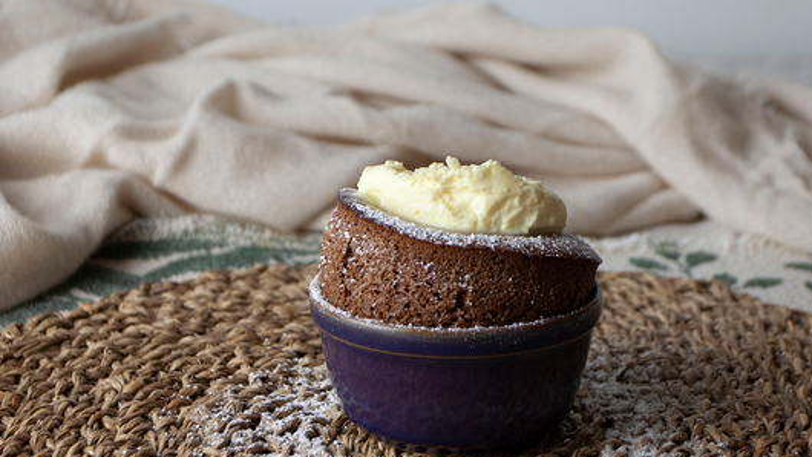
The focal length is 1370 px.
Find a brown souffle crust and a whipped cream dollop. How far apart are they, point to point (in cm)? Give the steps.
Brown souffle crust: pixel (448, 272), depth ≈ 42.8 cm
Whipped cream dollop: pixel (463, 198), depth ≈ 43.9 cm
Gap in the image plane ≈ 2.4 cm
Depth gap = 43.9 - 42.8 = 1.1 cm
Straight-line distance = √(gap in the image plane² + depth gap²) = √(2.4² + 1.1²) = 2.6 cm
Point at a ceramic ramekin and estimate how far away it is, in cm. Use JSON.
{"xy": [454, 378], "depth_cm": 43.1}
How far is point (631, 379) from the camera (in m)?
0.516
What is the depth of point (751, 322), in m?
0.570
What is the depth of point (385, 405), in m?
0.442
